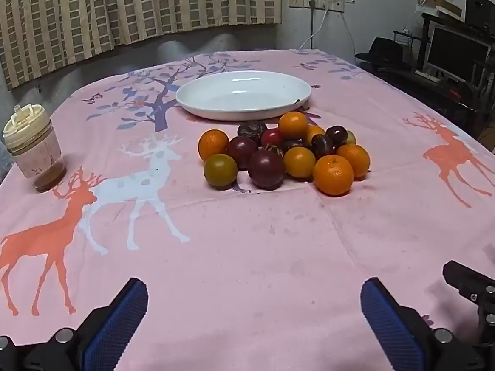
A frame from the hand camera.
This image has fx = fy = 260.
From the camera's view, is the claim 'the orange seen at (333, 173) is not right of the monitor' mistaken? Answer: No.
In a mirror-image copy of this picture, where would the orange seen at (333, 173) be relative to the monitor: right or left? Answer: Right.
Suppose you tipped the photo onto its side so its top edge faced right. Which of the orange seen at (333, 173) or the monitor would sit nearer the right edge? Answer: The monitor.
